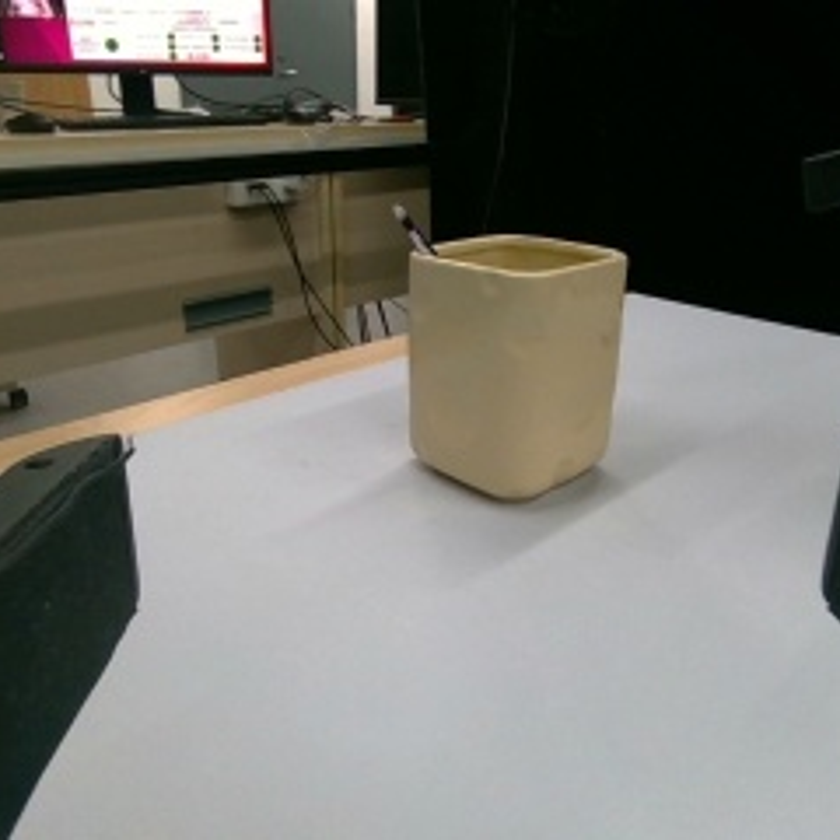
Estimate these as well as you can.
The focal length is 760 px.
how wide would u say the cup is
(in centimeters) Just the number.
9.7
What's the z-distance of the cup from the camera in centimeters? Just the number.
31.2
